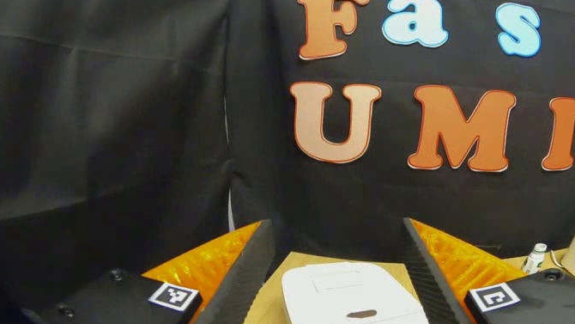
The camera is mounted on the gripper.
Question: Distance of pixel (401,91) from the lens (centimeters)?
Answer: 80.8 centimeters.

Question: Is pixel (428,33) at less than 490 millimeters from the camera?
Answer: No.

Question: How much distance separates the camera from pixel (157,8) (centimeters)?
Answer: 67.4 centimeters.

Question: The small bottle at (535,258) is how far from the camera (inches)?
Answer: 17.5 inches.

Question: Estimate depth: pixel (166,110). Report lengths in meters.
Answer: 0.781 meters.

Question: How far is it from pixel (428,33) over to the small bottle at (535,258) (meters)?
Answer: 0.878 meters.

